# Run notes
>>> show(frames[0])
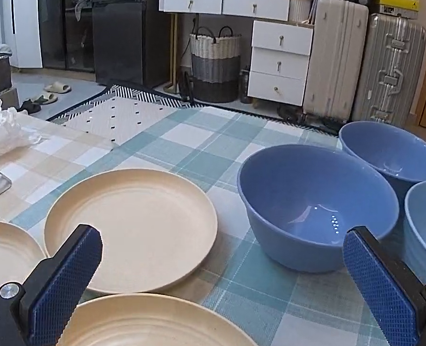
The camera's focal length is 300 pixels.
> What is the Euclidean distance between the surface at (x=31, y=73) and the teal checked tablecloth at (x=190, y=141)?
3.15 metres
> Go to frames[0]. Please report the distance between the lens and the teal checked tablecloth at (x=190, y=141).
0.56 metres
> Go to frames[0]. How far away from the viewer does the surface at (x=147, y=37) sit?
1.97 metres
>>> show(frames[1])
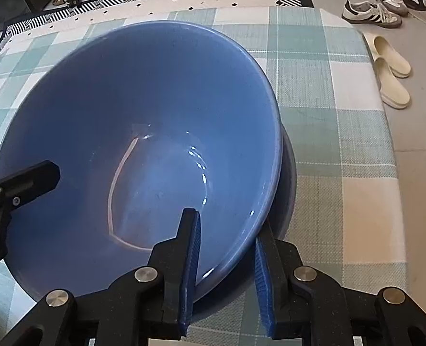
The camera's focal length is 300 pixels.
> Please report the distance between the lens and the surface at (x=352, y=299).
0.07 metres
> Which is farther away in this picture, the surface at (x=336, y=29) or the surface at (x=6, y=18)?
the surface at (x=6, y=18)
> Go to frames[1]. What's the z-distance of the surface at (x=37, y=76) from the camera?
0.43 metres
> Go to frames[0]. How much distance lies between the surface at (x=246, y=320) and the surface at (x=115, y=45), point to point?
2.30 metres
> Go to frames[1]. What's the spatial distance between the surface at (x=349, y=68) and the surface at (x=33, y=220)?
0.36 metres
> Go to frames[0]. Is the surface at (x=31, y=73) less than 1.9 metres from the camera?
no
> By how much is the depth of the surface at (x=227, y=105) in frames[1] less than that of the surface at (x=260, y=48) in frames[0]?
1.56 metres
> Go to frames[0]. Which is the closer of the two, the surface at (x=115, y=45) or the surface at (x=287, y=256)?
the surface at (x=287, y=256)
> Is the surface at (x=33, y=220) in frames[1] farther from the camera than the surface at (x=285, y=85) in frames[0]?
no
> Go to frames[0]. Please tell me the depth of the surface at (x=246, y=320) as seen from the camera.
0.26 metres
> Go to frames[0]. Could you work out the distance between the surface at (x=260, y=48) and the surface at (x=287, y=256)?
1.71 metres
